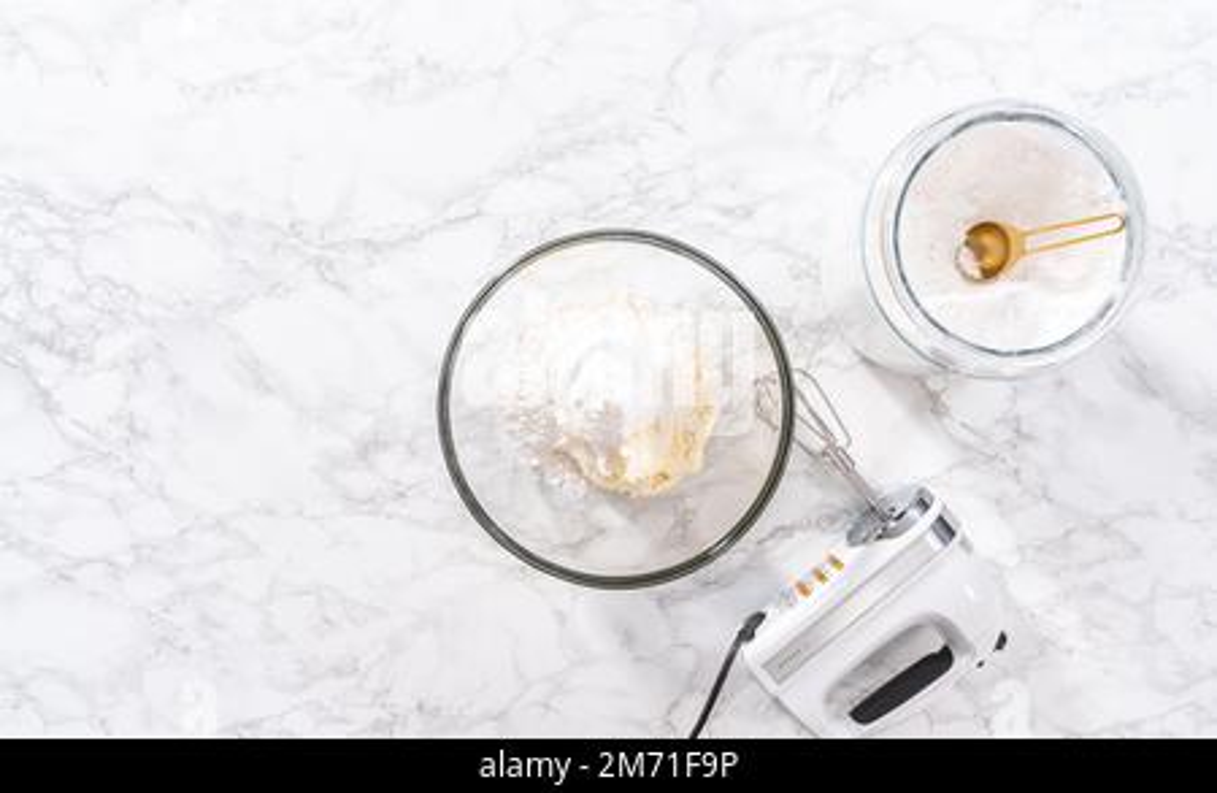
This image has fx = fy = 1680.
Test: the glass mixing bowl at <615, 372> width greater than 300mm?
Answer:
no
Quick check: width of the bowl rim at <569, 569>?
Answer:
231mm
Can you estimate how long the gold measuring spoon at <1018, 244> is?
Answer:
107mm
